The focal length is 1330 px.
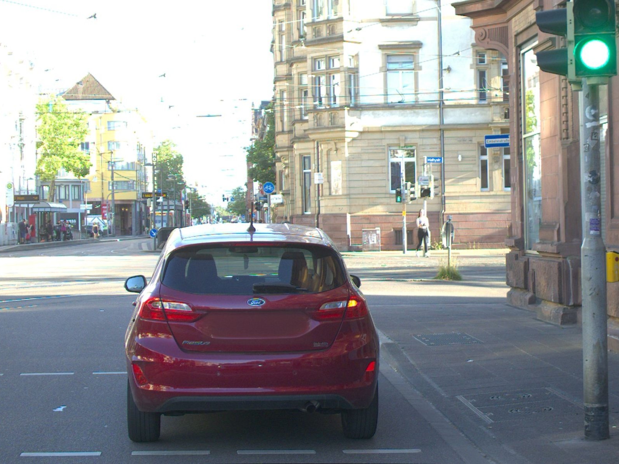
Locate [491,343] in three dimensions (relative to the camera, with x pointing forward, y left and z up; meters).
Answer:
(14.90, -2.05, -1.25)

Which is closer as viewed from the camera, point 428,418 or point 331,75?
point 428,418

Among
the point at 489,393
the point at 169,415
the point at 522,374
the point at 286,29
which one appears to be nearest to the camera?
the point at 169,415

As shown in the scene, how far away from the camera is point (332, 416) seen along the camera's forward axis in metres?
8.49

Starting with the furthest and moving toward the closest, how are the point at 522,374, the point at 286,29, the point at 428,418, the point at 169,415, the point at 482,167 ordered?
the point at 286,29
the point at 482,167
the point at 522,374
the point at 428,418
the point at 169,415

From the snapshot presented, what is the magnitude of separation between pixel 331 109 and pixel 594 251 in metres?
43.8

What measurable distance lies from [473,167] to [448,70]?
4411 mm

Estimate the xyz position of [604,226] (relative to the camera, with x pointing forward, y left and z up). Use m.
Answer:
(16.03, -3.57, 0.07)

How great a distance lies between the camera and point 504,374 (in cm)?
1250

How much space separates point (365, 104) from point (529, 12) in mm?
39165

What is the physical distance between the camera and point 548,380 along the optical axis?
11823 millimetres

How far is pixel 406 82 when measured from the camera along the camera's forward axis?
59295 mm

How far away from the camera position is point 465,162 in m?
58.5

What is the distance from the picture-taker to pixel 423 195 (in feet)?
189

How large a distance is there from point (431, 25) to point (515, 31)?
38.4 m

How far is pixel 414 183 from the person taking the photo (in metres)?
59.1

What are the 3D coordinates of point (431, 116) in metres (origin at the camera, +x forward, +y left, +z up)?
(58.79, -5.44, 5.07)

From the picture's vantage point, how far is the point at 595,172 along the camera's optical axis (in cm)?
1602

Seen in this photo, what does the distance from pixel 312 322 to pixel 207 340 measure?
0.66m

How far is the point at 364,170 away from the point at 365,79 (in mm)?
3993

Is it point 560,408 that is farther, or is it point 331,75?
point 331,75

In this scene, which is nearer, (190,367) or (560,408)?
(190,367)

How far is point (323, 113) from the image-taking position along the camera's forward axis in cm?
5982
